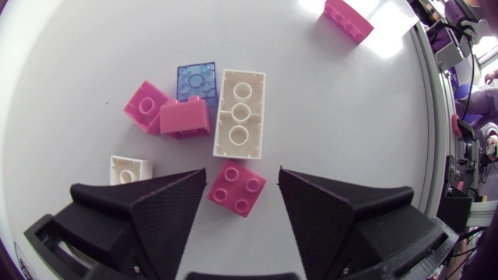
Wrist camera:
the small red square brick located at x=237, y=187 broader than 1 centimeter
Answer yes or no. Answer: Yes.
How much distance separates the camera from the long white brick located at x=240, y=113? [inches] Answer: Approximately 4.9 inches.
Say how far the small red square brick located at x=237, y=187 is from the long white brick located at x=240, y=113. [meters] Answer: Approximately 0.050 meters.
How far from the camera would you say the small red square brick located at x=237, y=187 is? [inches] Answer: Approximately 4.4 inches.
